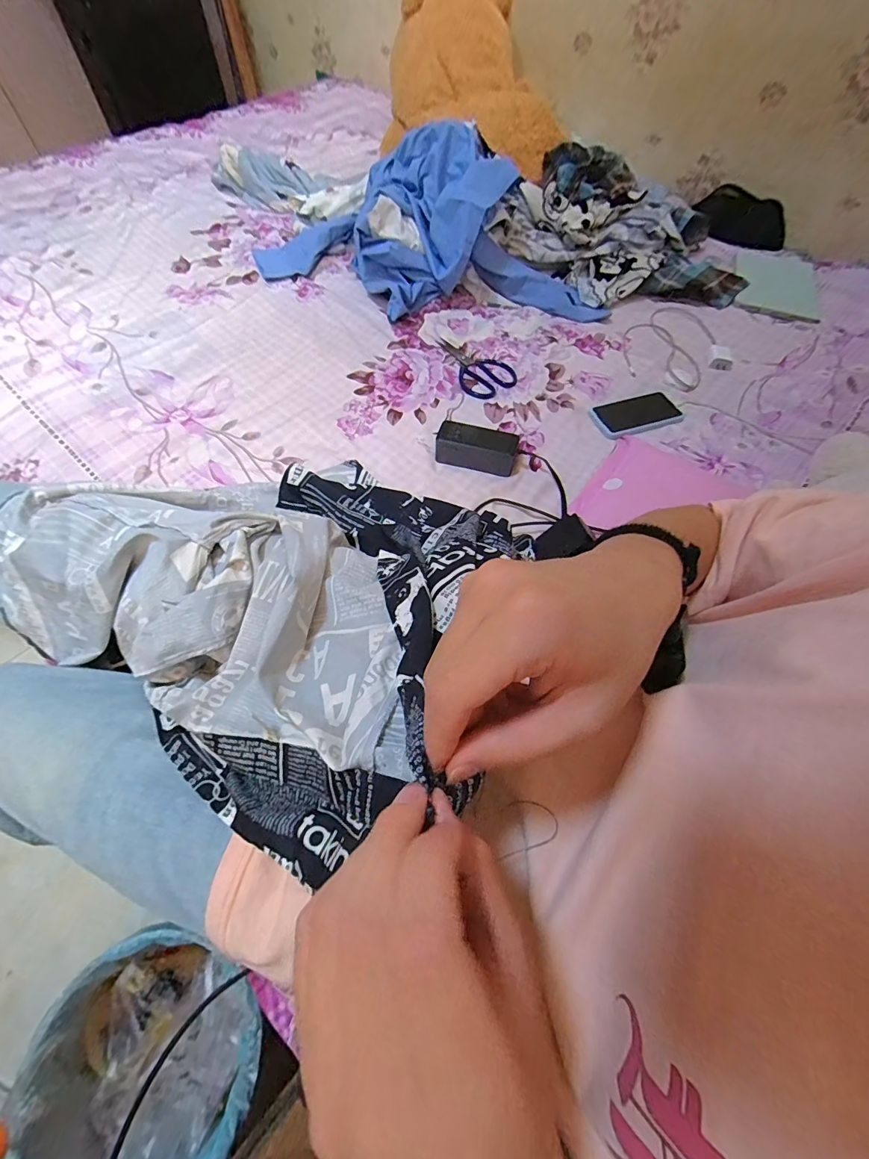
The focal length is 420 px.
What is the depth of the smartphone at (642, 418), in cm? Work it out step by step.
Edges: (596, 425), (675, 406)
Real span parallel to the image plane ≈ 15.0 cm
Span in the image = √((675 - 596)² + (425 - 406)²) = 81 px
Distance = focal length · real span / span in the image = 420 · 15.0 / 81 = 77.8 cm
